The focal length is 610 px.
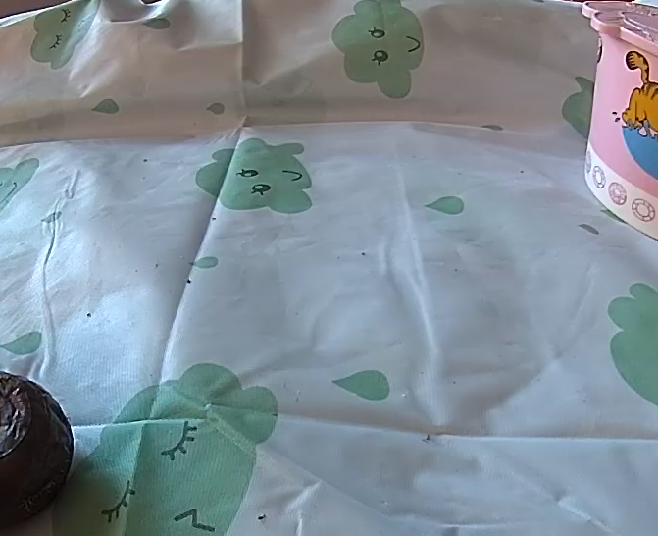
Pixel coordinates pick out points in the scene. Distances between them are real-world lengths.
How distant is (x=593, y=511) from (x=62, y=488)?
12.4 centimetres

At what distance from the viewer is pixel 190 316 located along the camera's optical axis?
0.169 m

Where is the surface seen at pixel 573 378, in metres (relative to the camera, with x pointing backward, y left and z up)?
(-0.155, -0.067, -0.027)

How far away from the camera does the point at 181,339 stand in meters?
0.160

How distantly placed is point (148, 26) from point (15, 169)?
3.96 inches

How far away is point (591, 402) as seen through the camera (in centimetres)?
14.7

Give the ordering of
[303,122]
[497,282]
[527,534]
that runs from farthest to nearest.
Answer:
1. [303,122]
2. [497,282]
3. [527,534]

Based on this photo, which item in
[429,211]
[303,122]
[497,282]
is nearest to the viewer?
[497,282]

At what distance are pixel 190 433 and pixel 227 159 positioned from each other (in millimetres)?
147

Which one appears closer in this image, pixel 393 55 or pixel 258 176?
pixel 258 176

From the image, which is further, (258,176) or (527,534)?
(258,176)

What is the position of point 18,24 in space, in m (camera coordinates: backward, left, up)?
(-0.313, 0.180, 0.162)

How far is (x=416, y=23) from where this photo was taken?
0.963ft

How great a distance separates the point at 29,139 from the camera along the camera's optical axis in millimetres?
291

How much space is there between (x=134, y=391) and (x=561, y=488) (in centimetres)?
10.8

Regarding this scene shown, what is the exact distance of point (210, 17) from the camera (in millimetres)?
303

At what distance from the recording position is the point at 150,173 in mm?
246

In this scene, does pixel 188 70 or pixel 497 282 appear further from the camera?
pixel 188 70

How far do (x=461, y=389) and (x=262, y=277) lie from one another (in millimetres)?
70

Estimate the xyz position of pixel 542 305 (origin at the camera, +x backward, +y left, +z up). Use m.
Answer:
(-0.179, -0.066, -0.009)

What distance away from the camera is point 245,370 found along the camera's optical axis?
0.151m

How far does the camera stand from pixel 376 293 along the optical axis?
0.591ft

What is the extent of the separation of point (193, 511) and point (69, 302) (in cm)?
9.0
